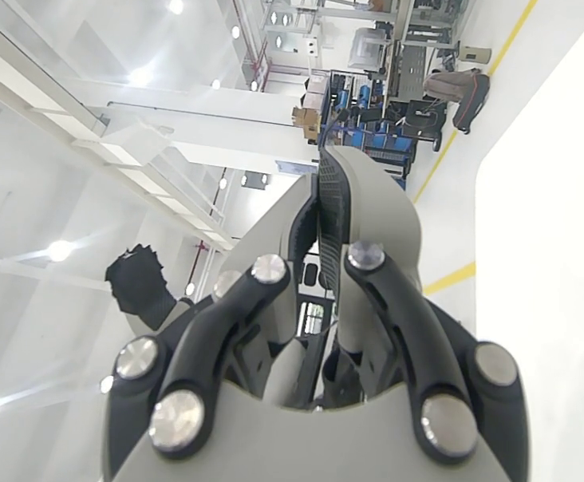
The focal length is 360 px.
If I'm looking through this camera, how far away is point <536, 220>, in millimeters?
478 mm
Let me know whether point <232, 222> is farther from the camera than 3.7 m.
yes
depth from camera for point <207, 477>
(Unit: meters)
0.064 m
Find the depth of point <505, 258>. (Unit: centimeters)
56.8 cm
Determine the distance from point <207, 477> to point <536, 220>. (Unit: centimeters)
55.1 cm
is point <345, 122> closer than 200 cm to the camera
no
